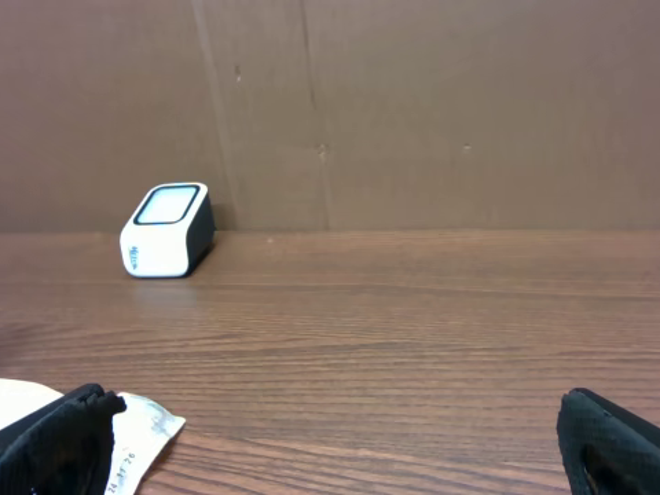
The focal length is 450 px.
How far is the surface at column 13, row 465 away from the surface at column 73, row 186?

0.794 m

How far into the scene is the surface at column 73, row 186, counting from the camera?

0.754 m

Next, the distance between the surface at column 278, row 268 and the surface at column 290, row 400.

0.235 m

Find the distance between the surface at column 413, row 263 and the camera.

0.540 m

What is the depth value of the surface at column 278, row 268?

0.567 m

